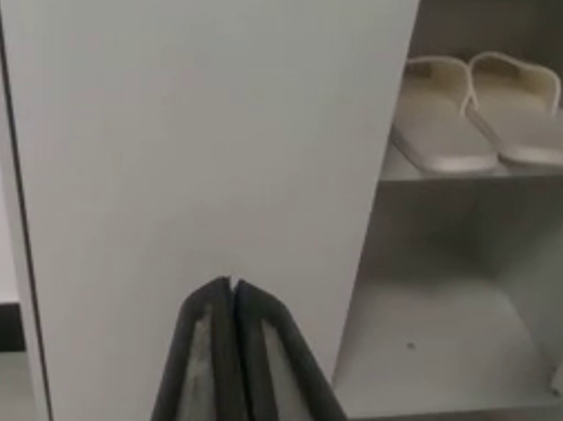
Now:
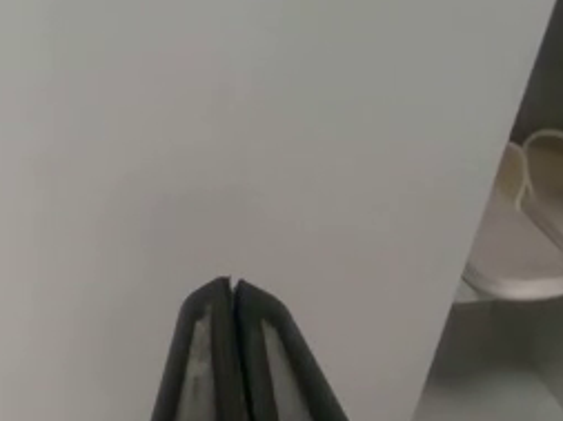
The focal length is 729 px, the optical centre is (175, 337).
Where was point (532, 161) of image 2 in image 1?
[477, 78]
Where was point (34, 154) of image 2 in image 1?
[73, 15]
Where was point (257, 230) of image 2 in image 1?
[231, 84]
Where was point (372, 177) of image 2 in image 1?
[315, 45]
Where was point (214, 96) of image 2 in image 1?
out of view
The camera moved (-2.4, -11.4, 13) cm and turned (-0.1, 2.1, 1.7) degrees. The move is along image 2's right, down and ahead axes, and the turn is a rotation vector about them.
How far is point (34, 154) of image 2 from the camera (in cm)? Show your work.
Match in image 1: (73, 15)
Lens distortion: small
Corrected for the turn = (73, 15) rotated by (0.1, -2.1, -1.7) degrees = (36, 15)
Shift in y = 15 − 154 = -139 px
Pixels from centre = 15 − 337 = -322 px
Depth = (focal length × move down − pixels from centre × move ahead) / shift = (729 × (-11.4) − (-322) × 13) / (-139) = (-8310.6 − (-4186)) / (-139) = -4124.6 / (-139) = 29.7 cm
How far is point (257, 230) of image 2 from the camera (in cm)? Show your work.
Match in image 1: (231, 84)
Lens distortion: small
Corrected for the turn = (231, 84) rotated by (0.1, -2.1, -1.7) degrees = (197, 82)
Shift in y = 82 − 230 = -148 px
Pixels from centre = 82 − 337 = -255 px
Depth = (focal length × move down − pixels from centre × move ahead) / shift = (729 × (-11.4) − (-255) × 13) / (-148) = (-8310.6 − (-3315)) / (-148) = -4995.6 / (-148) = 33.8 cm
